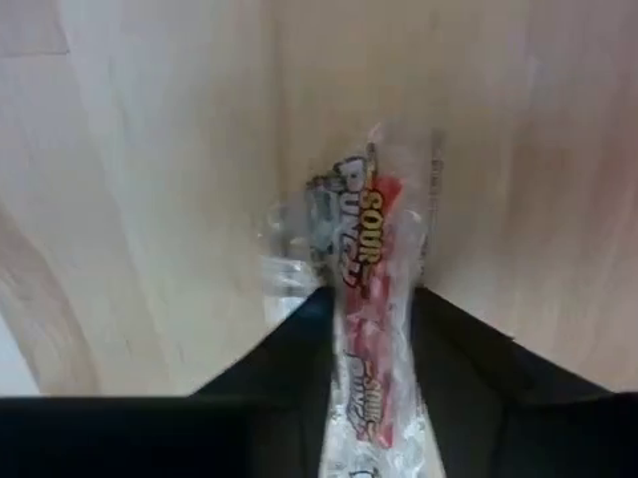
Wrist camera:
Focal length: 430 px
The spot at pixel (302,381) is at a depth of 2.4 in.
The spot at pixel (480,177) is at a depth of 2.7 in.
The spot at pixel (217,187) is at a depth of 3.0 in.
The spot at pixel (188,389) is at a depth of 4.1 in.
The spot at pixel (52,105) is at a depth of 2.7 in.
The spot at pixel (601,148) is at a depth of 2.6 in.
